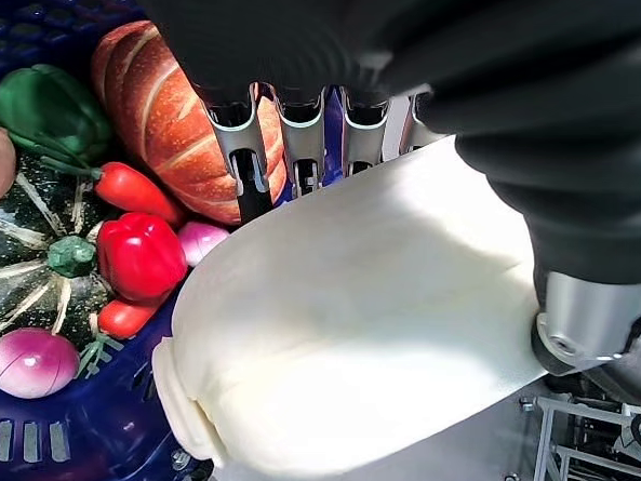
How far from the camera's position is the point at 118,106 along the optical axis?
12.91 inches

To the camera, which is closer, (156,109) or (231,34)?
(231,34)

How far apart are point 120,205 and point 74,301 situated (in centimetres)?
10.9

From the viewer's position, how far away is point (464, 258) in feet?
0.32

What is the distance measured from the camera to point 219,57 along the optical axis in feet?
0.24

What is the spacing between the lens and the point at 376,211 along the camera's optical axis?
0.11 metres

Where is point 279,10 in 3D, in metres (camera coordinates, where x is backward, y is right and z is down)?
(-0.055, -0.006, -0.035)

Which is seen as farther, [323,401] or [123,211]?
[123,211]

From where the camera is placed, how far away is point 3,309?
1.048 feet

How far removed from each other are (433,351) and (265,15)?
0.09 m

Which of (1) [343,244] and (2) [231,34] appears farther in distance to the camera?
(1) [343,244]

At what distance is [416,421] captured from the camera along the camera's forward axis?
9.1 centimetres

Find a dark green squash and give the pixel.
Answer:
(24,258)

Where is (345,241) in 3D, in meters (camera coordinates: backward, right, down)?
(-0.102, 0.008, 0.001)

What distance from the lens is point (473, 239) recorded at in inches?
3.88

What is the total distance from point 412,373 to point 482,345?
0.02 meters

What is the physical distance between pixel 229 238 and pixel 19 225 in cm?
31.9

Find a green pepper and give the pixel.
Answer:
(51,114)

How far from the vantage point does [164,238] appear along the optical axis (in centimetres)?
36.3

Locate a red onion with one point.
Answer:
(32, 360)
